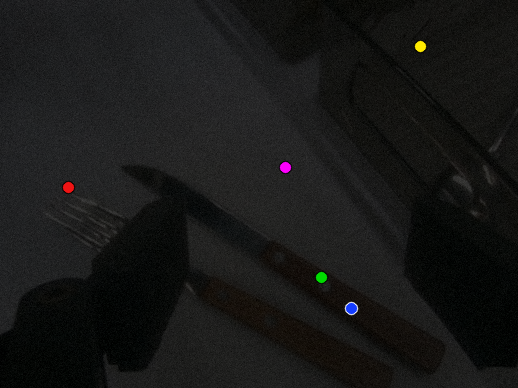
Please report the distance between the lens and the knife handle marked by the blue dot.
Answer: about 17.1 cm
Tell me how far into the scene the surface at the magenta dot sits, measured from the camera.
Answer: about 21.6 cm
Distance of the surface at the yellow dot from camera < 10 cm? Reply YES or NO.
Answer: NO
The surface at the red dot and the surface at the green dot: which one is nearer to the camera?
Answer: the surface at the green dot
